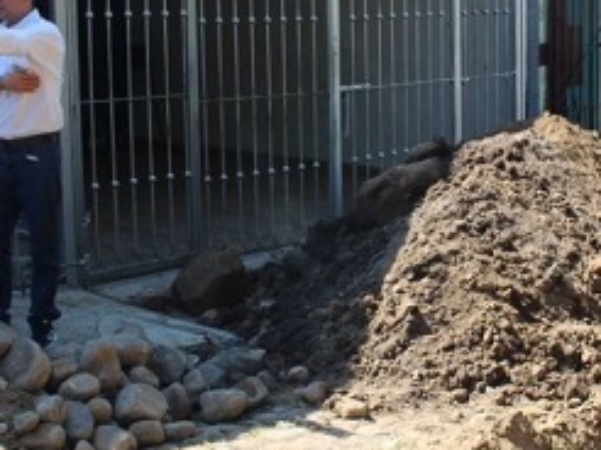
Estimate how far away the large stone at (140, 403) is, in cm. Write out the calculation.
Edge pixels: (113, 404), (168, 404)
Actual size ≈ 24.0 cm
Apparent size = 168 − 113 = 55 px
Focal length ≈ 1470 px
Depth = focal length × actual size / apparent size = 1470 × 24.0 / 55 = 641.5 cm
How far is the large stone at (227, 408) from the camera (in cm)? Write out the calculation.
Edge pixels: (197, 408), (250, 402)
Actual size ≈ 24.7 cm
Apparent size = √((250 − 197)² + (408 − 402)²) = 53 px
Depth = focal length × actual size / apparent size = 1470 × 24.7 / 53 = 685.1 cm
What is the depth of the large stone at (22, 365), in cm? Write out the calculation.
Edge pixels: (38, 344), (10, 387)
Actual size ≈ 22.0 cm
Apparent size = √((38 − 10)² + (387 − 344)²) = 51 px
Depth = focal length × actual size / apparent size = 1470 × 22.0 / 51 = 634.1 cm
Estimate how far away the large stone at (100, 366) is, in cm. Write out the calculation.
Edge pixels: (103, 338), (103, 390)
Actual size ≈ 23.4 cm
Apparent size = 390 − 338 = 52 px
Depth = focal length × actual size / apparent size = 1470 × 23.4 / 52 = 661.5 cm
